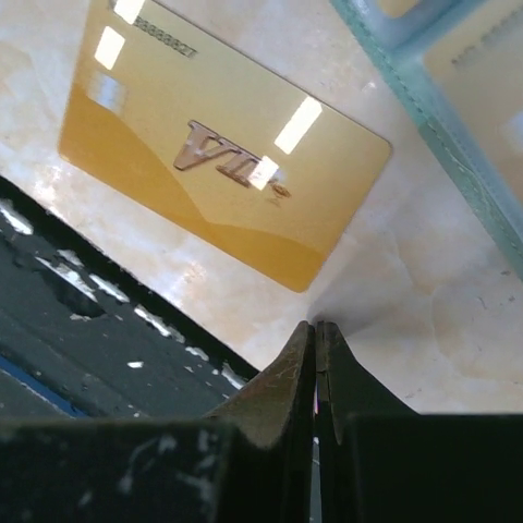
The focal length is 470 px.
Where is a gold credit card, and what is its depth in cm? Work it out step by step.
Position in the image: (197, 133)
Endpoints: (77, 62), (348, 219)
Apparent size = sqrt((348 - 77)^2 + (219 - 62)^2) = 313 px
Actual size ≈ 8.5 cm
Depth = focal length * actual size / apparent size = 470 * 8.5 / 313 = 12.8 cm
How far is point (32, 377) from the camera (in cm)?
18.1
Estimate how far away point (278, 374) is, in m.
0.099
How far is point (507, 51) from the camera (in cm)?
10.1
